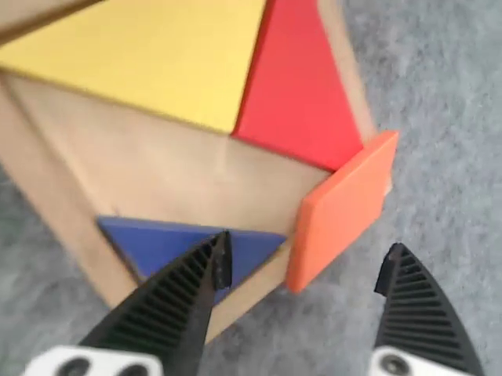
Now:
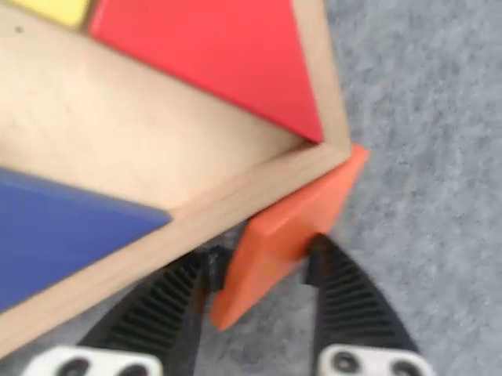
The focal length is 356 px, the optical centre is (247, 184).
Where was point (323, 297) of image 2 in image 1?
on the gripper
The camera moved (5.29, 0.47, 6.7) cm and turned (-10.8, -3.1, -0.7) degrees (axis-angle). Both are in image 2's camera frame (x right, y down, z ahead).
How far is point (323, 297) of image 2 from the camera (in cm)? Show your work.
Match in image 1: it moves with the camera, so can't triangulate
Estimated depth: about 9.5 cm
